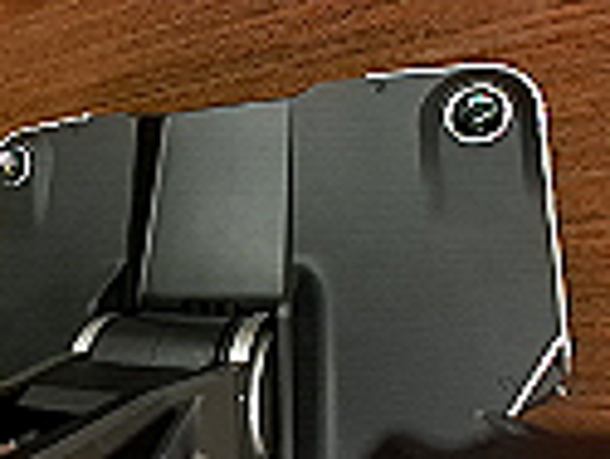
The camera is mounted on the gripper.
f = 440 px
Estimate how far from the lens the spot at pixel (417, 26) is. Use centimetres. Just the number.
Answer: 68.9
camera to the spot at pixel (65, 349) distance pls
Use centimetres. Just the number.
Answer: 46.8
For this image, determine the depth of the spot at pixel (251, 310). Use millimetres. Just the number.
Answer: 435
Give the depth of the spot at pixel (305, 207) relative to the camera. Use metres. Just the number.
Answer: 0.426
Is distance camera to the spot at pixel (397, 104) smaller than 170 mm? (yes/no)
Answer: no
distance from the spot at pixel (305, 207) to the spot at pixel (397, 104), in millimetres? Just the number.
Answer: 129
